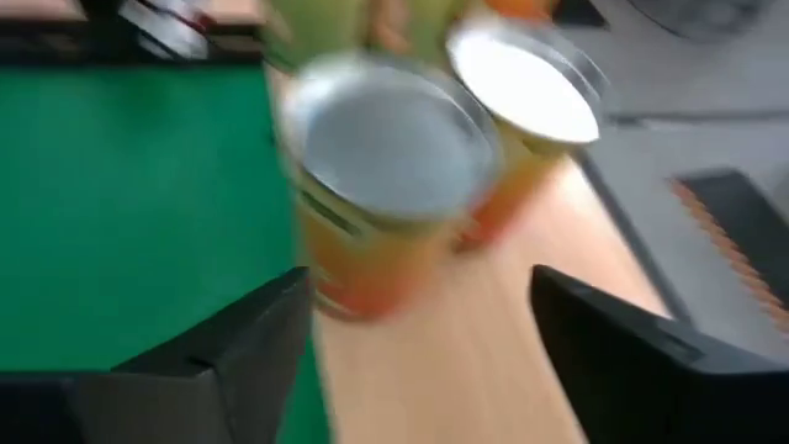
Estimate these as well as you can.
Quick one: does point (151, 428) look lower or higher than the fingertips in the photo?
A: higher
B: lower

B

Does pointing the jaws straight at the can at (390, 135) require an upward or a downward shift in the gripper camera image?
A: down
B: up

B

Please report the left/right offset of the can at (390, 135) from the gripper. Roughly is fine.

left: 11 mm

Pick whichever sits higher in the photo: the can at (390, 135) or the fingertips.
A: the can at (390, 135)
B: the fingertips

A

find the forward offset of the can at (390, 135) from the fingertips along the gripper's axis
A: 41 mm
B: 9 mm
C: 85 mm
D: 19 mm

A

